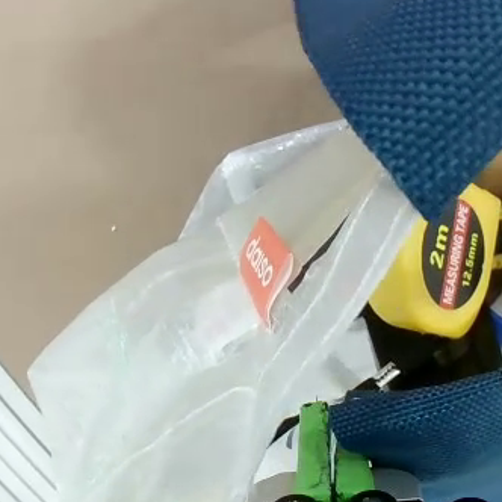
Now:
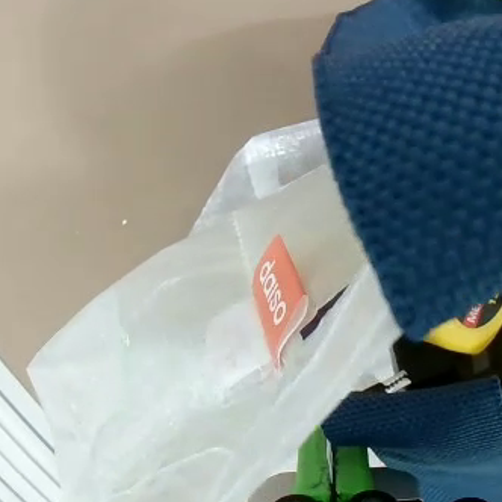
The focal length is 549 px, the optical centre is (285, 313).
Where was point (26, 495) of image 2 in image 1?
[24, 497]
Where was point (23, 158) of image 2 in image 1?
[18, 164]
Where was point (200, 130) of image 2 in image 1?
[182, 138]
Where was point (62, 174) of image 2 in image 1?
[54, 179]
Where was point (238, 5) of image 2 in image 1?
[217, 20]
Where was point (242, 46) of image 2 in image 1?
[221, 58]
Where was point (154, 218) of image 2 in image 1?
[140, 221]
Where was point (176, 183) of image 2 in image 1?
[160, 188]
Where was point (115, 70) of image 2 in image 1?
[103, 82]
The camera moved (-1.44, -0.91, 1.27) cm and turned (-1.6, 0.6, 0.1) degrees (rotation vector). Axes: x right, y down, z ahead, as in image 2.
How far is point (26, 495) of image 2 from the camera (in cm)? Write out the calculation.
Same point in image 1: (24, 497)
Lens distortion: too large to triangulate
Depth by eye ≈ 59.5 cm
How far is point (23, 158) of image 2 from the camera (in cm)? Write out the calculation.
Same point in image 1: (18, 164)
Lens distortion: too large to triangulate
Depth by eye ≈ 24.4 cm
